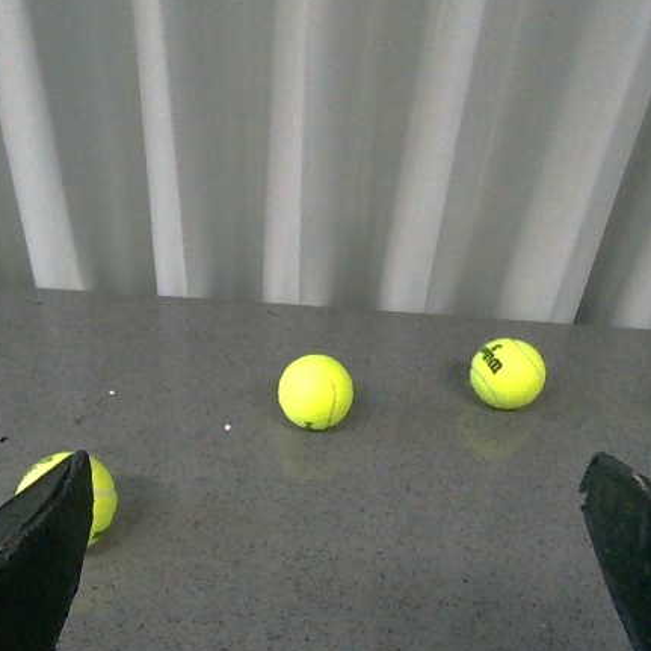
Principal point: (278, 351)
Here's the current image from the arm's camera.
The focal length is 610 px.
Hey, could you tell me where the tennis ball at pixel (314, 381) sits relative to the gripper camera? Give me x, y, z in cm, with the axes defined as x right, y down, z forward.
3.1, 2.6, 52.3
